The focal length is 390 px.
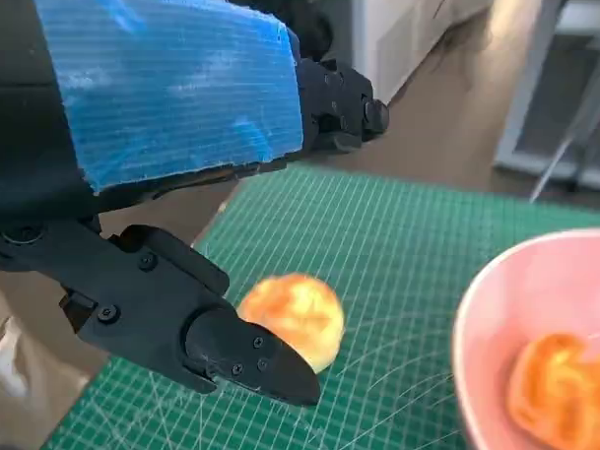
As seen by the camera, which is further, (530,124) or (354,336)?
(530,124)

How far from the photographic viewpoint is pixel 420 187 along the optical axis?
0.411 metres

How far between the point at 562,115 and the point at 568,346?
4.291ft

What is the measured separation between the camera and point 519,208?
37.4cm

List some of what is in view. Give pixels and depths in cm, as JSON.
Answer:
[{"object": "roll", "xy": [296, 314], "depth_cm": 25.9}]

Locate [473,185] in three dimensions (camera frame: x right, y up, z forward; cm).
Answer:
(64.6, 14.7, 143.0)

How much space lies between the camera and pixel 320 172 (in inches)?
17.56

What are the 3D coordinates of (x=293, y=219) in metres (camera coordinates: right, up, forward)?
(-0.007, 0.006, 0.395)

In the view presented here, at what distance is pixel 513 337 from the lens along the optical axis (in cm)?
24.8

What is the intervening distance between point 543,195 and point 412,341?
132.1 cm

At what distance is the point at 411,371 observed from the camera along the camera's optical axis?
271mm

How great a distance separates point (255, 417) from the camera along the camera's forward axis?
10.15 inches

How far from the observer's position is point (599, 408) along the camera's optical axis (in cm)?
18.8

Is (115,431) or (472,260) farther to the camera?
(472,260)

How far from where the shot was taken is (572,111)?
3.941ft

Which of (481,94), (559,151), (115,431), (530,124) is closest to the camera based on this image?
(115,431)

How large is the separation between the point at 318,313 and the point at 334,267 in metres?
0.087

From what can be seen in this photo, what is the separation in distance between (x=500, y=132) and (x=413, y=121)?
1.218ft
